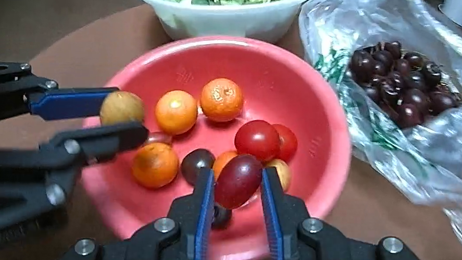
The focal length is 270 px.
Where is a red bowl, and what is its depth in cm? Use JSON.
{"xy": [279, 75], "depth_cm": 23.4}
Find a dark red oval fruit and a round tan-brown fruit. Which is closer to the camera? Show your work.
Dark red oval fruit: pixel (238, 181), depth ≈ 11.5 cm
Round tan-brown fruit: pixel (122, 107), depth ≈ 13.9 cm
Depths: 11.5 < 13.9
Answer: dark red oval fruit
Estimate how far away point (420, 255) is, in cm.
16.2
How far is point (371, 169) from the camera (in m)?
0.220
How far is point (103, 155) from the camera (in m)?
0.116
